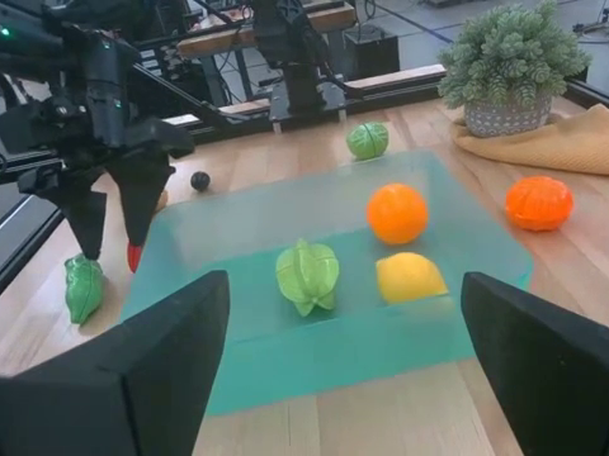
The orange at column 396, row 207 sits 25.0 centimetres from the gripper's fingertips.
The left/right gap between the gripper fingers and the yellow lemon at column 410, row 279 measures 5.8 centimetres to the right.
The lateral correction needed for the tan cloth at column 585, row 143 is to the right.
Looking down the gripper's axis, the fingertips are behind the yellow lemon at column 410, row 279 by 16.3 centimetres.
